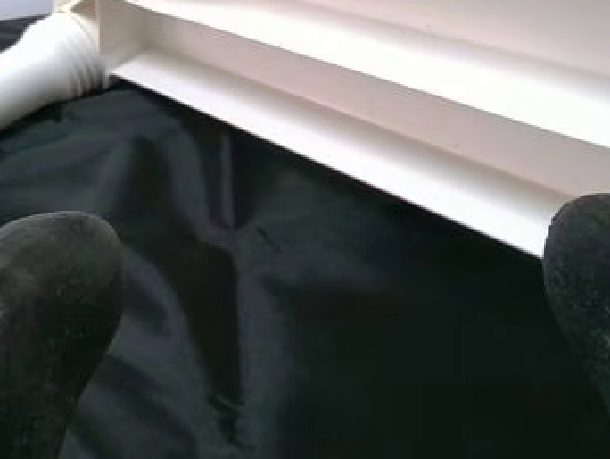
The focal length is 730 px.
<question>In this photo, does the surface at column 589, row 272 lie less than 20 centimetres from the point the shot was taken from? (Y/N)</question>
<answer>Y</answer>
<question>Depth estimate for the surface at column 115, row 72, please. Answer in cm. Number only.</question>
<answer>40.7</answer>
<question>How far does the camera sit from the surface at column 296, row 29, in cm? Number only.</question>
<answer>30.5</answer>
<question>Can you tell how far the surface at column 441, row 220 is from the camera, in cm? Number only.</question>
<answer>28.0</answer>
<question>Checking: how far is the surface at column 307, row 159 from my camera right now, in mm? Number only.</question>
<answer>324</answer>
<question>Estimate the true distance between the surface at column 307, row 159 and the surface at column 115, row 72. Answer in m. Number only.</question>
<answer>0.150</answer>
